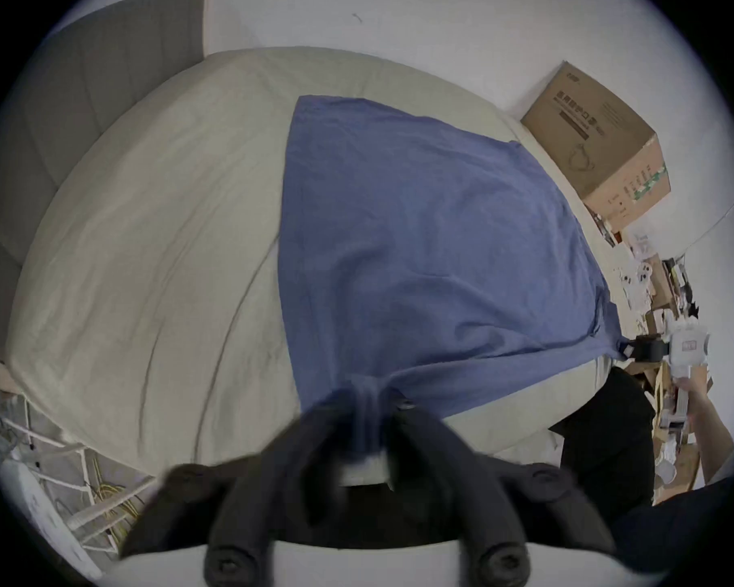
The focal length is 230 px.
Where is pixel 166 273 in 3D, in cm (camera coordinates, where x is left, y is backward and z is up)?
(17.2, -14.7, 1.8)

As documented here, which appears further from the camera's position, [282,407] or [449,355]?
[449,355]

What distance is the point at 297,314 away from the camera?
16.8 cm

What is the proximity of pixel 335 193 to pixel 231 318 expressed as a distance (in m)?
0.157

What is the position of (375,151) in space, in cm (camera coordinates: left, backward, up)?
(-1.2, -26.9, 18.9)

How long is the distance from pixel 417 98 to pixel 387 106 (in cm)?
15.4

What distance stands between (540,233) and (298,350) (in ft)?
1.318

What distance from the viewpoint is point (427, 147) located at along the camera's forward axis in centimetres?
31.1

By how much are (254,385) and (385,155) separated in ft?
0.986

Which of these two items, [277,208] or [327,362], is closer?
[327,362]

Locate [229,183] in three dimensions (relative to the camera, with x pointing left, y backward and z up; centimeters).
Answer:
(14.4, -19.6, 11.6)

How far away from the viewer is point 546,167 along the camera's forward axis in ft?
1.765

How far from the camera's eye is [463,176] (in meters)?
0.299

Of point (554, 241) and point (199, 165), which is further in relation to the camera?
point (554, 241)

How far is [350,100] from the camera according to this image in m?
0.326

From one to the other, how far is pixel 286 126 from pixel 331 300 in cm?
26.4

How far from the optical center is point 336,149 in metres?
0.252

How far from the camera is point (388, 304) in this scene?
0.619 ft

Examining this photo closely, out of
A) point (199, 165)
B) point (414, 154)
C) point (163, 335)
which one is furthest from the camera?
point (414, 154)

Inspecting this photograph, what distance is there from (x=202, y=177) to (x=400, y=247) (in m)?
0.230

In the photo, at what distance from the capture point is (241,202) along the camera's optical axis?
0.191m

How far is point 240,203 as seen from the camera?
19.0 cm

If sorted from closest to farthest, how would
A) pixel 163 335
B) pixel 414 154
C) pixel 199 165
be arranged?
pixel 163 335
pixel 199 165
pixel 414 154
